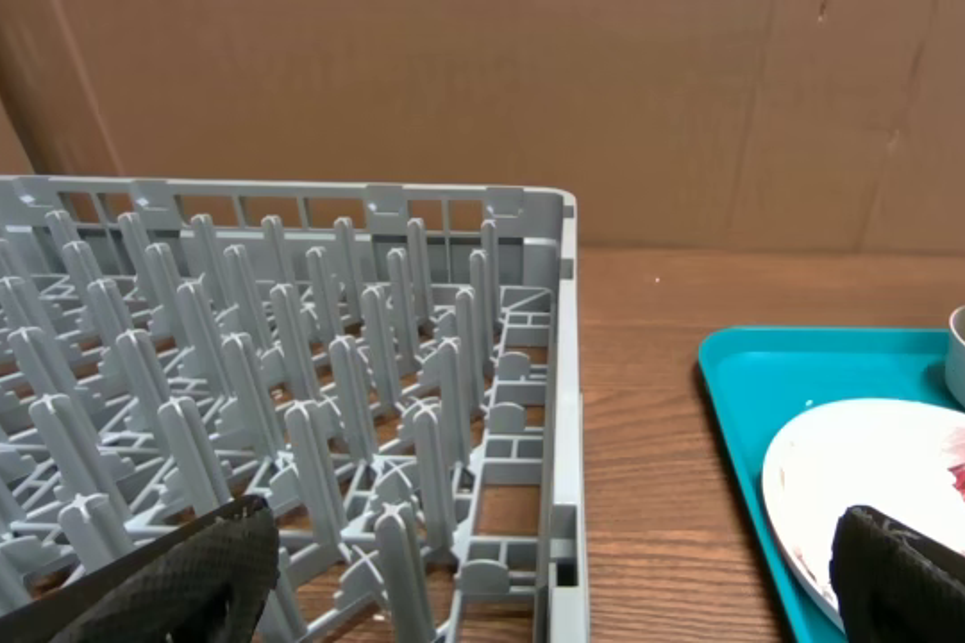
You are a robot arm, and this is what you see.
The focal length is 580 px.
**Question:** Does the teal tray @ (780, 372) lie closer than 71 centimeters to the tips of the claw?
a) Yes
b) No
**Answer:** a) Yes

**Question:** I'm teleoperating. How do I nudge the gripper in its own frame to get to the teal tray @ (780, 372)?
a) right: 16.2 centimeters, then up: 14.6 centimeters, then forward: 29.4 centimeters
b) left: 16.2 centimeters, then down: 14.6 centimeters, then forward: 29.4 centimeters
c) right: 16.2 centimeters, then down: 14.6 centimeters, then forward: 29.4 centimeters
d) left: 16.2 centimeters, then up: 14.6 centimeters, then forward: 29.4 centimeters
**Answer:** c) right: 16.2 centimeters, then down: 14.6 centimeters, then forward: 29.4 centimeters

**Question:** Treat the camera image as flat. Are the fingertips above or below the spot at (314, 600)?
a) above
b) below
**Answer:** a) above

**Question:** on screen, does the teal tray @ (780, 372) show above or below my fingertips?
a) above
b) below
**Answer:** a) above

